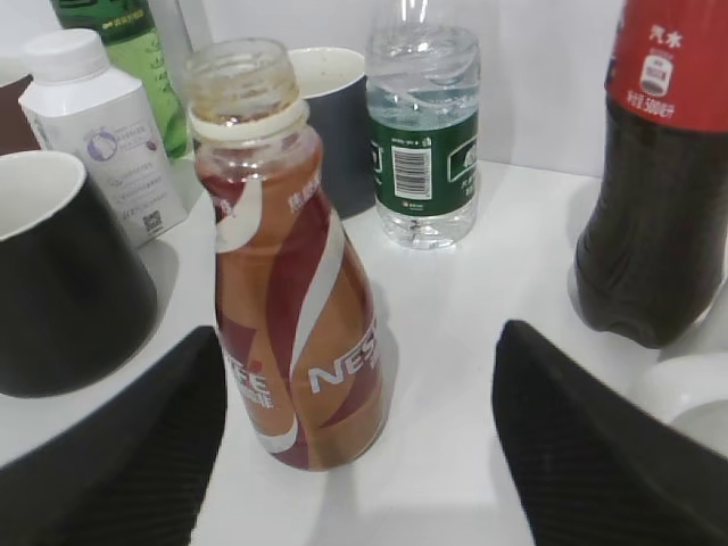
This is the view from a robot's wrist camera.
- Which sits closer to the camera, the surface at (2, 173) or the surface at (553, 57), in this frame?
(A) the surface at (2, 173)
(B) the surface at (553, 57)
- A
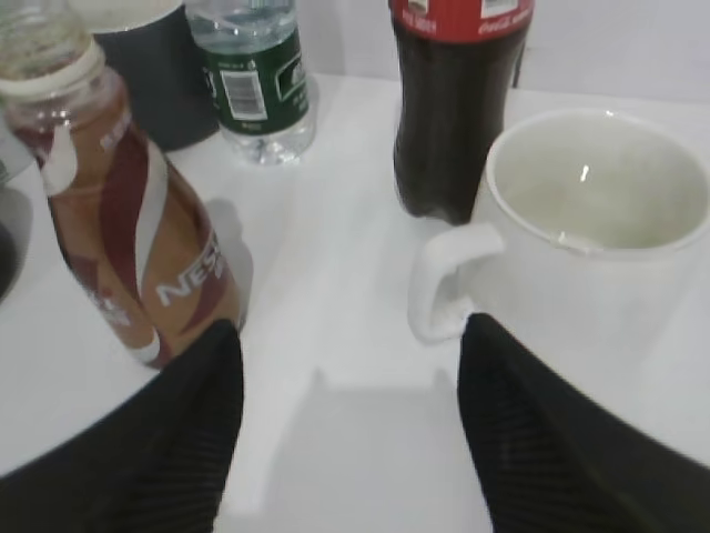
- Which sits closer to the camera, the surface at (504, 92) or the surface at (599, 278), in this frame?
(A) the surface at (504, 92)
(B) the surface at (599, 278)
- B
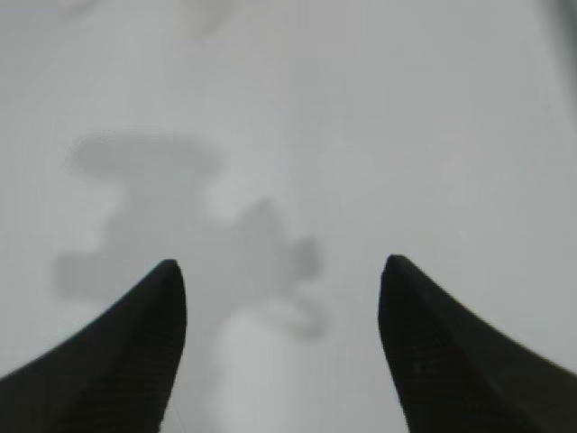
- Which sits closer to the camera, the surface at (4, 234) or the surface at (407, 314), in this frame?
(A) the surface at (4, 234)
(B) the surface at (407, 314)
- B
